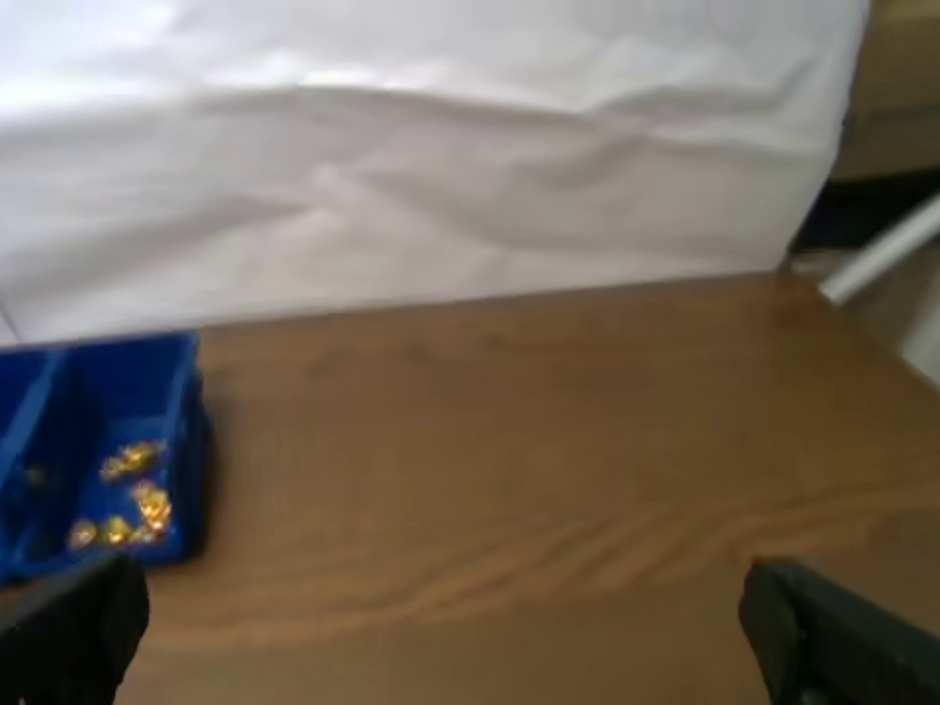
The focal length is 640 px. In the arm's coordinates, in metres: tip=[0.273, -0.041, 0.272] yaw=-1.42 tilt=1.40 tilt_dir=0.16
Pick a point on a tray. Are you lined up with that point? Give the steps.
Tray: pixel (185, 400)
Spot straight below the gripper: below the image
Offset right in the image ≈ -0.186 m
Offset up in the image ≈ 0.257 m
Image right, in the arm's axes = (cos(yaw), sin(yaw)) = (cos(-1.42), sin(-1.42)) = (0.150, -0.989)
Image up, in the arm's axes = (-sin(yaw), cos(yaw)) = (0.989, 0.150)
Move = offset right · image right + offset up · image up = -0.186 · (0.150, -0.989) + 0.257 · (0.989, 0.150) = (0.226, 0.223) m
New position = tip + move = (0.273, -0.041) + (0.226, 0.223) = (0.499, 0.182) m
Length of the move = √(0.226² + 0.223²) = 0.317 m
Lined up (within 0.02 m)? 0.317 ≥ 0.02, so no
